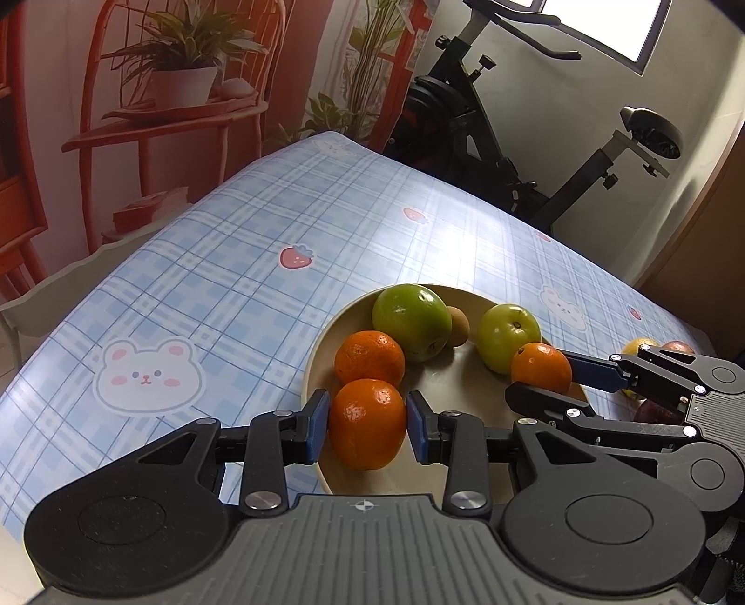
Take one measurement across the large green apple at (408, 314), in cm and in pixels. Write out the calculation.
Actual size ≈ 4.8 cm
Edges: (383, 290), (443, 347)
Size in pixels = √((443 - 383)² + (347 - 290)²) = 83 px
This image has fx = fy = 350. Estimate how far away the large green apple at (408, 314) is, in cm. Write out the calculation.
Depth = focal length × actual size / size in pixels = 350 × 4.8 / 83 = 20.2 cm
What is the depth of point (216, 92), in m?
0.548
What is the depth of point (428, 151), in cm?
108.4
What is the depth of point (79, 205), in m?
0.474
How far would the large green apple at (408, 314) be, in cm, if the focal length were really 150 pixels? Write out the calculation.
Depth = focal length × actual size / size in pixels = 150 × 4.8 / 83 = 8.7 cm
